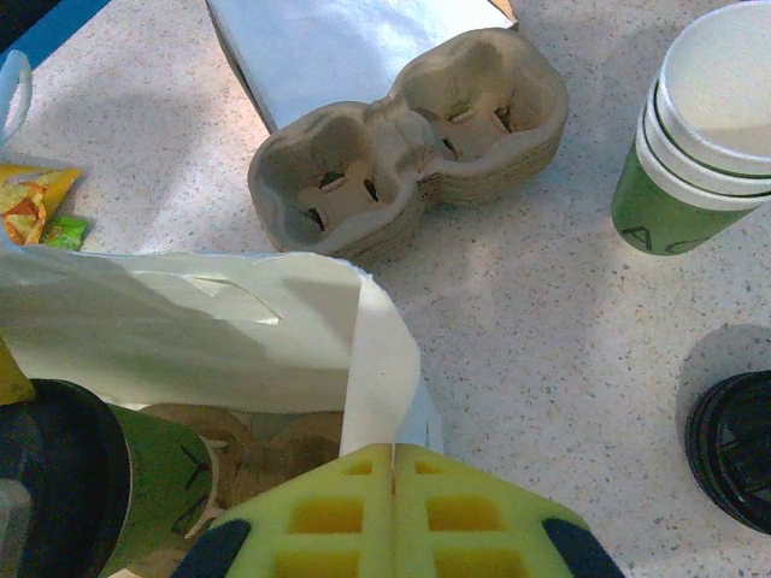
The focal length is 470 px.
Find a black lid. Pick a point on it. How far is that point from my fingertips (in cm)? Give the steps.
Where the fingertips would meet: at (394, 468), depth ≈ 9.3 cm
Black lid: at (729, 422), depth ≈ 26.7 cm
Ahead = object depth - fingertip depth = 26.7 - 9.3 = 17.4 cm
Right of the fingertips ≈ 19.5 cm
Down from the fingertips ≈ 3.9 cm
Distance = √(ahead² + right² + down²) = √(17.4² + 19.5² + 3.9²) = 26.4 cm
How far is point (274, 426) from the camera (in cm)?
30.9
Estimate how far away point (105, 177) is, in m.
0.446
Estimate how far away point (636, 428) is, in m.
0.302
